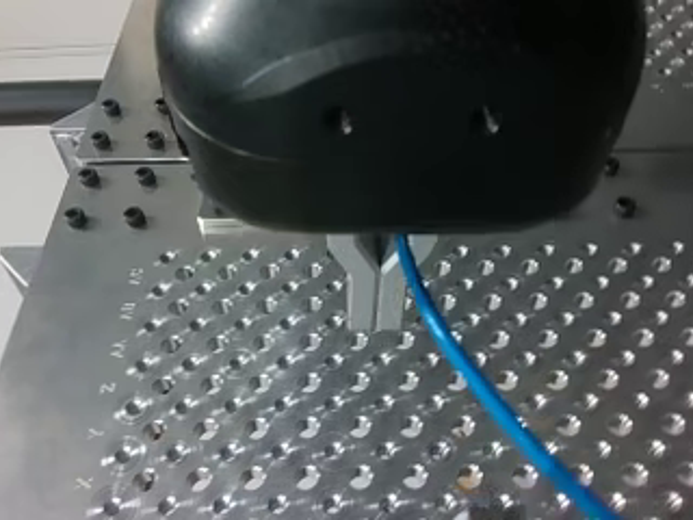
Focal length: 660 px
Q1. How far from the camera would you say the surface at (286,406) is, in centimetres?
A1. 26.1

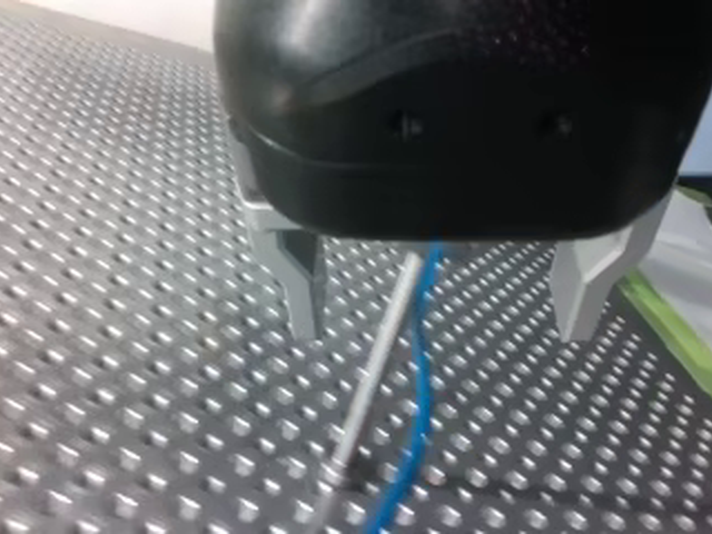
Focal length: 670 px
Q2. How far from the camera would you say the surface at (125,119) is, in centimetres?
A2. 49.6

